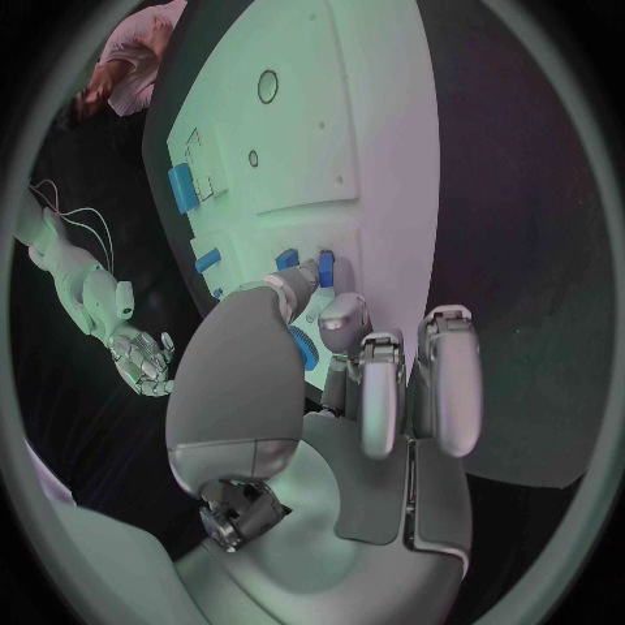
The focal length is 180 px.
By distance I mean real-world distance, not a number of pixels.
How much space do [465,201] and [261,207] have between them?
160mm

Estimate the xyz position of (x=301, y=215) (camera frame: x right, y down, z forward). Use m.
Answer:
(-0.013, -0.065, 0.139)

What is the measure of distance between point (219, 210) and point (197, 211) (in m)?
0.08

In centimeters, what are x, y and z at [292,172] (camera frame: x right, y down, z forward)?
(-1.8, -8.3, 11.5)

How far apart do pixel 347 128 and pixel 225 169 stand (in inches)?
5.81

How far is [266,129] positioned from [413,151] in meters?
0.11

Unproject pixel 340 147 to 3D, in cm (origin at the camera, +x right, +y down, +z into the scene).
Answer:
(1.5, -8.1, 9.1)

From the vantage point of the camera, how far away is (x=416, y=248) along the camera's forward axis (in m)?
0.10

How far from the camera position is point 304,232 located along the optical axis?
0.14 meters

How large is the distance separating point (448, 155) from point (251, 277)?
233mm

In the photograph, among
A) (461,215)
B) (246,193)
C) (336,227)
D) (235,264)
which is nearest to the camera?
(461,215)

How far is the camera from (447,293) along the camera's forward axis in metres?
0.10

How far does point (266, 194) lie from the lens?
139 mm

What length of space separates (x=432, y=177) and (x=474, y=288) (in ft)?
0.21

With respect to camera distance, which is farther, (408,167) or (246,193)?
(246,193)

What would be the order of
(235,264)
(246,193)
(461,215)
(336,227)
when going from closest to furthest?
(461,215)
(336,227)
(246,193)
(235,264)

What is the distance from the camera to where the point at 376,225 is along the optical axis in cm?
11.0

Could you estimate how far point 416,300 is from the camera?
11.9 cm

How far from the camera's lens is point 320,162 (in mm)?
101

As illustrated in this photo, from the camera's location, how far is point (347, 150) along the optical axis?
0.294 ft

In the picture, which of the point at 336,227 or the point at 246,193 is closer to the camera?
the point at 336,227

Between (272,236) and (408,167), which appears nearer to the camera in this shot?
(408,167)

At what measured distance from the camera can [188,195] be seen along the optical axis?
195 mm
